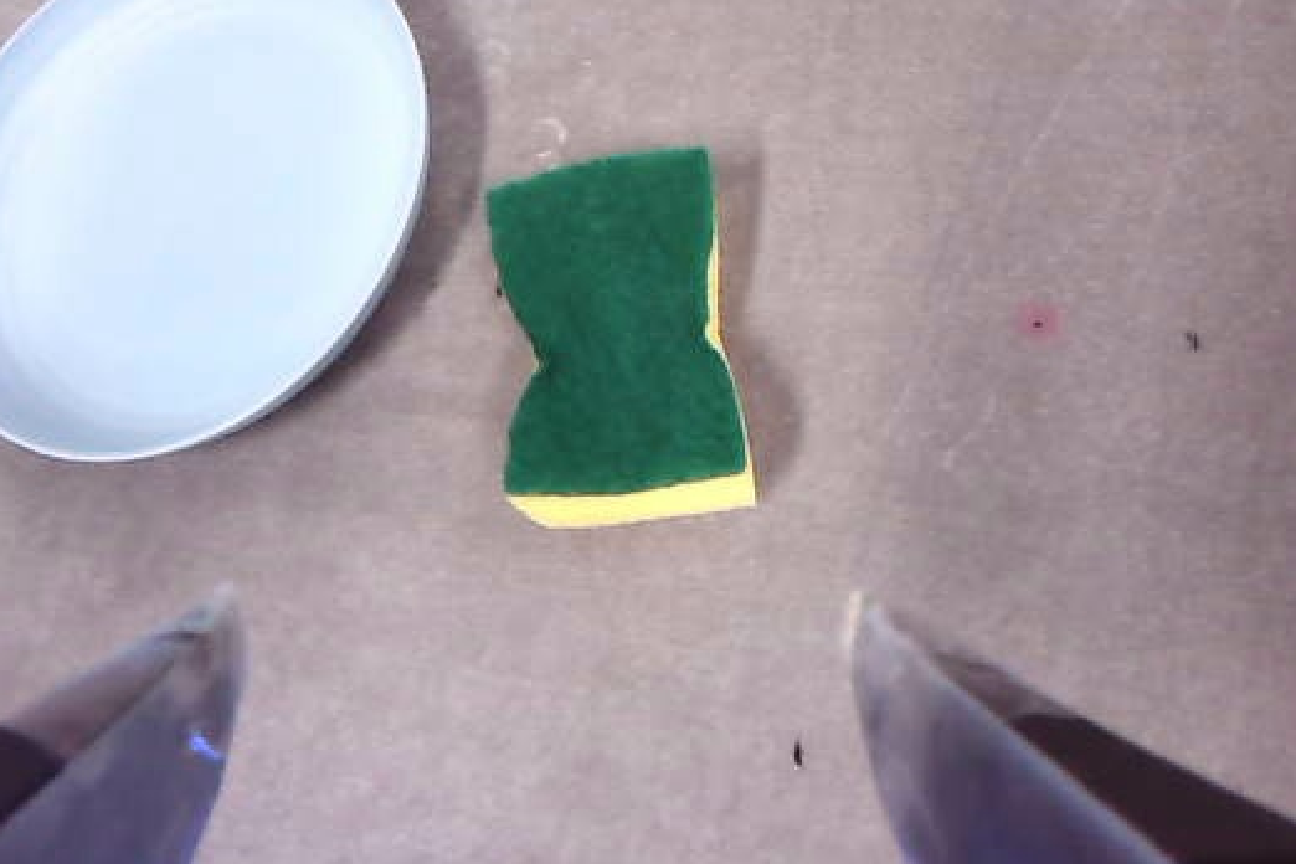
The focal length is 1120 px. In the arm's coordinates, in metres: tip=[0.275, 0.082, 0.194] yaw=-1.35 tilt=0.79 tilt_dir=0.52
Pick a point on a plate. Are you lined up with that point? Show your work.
Plate: pixel (175, 189)
Where the gripper would land if lowered straight down: (738, 751)
Error right in the picture ≈ -0.192 m
Error up in the picture ≈ 0.196 m
Picture right, in the arm's axes = (cos(yaw), sin(yaw)) = (cos(-1.35), sin(-1.35)) = (0.219, -0.976)
Picture up, in the arm's axes = (-sin(yaw), cos(yaw)) = (0.976, 0.219)
Move = error right · picture right + error up · picture up = -0.192 · (0.219, -0.976) + 0.196 · (0.976, 0.219) = (0.149, 0.230) m
Target = tip + move = (0.275, 0.082) + (0.149, 0.230) = (0.424, 0.312) m
Distance to move = √(0.149² + 0.230²) = 0.274 m
Lined up (within 0.02 m)? 0.274 ≥ 0.02, so no
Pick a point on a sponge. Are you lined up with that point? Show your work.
Sponge: pixel (626, 430)
Where the gripper would land if lowered straight down: (738, 751)
Error right in the picture ≈ -0.021 m
Error up in the picture ≈ 0.079 m
Picture right, in the arm's axes = (cos(yaw), sin(yaw)) = (cos(-1.35), sin(-1.35)) = (0.219, -0.976)
Picture up, in the arm's axes = (-sin(yaw), cos(yaw)) = (0.976, 0.219)
Move = error right · picture right + error up · picture up = -0.021 · (0.219, -0.976) + 0.079 · (0.976, 0.219) = (0.073, 0.038) m
Target = tip + move = (0.275, 0.082) + (0.073, 0.038) = (0.348, 0.120) m
Distance to move = √(0.073² + 0.038²) = 0.082 m
Lined up (within 0.02 m)? 0.082 ≥ 0.02, so no
